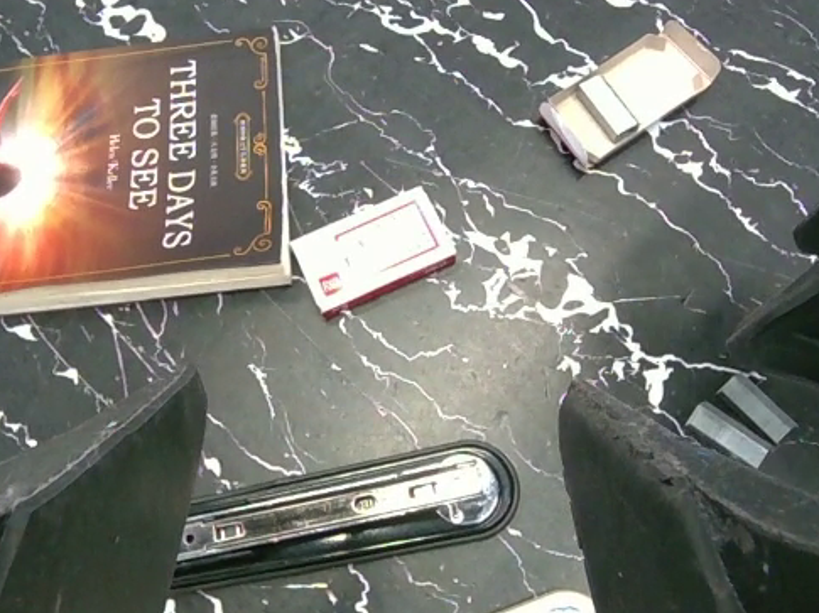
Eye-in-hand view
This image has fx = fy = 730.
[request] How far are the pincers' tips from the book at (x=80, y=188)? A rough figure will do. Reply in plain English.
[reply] The book at (x=80, y=188) is located 268 mm from the end effector's fingertips.
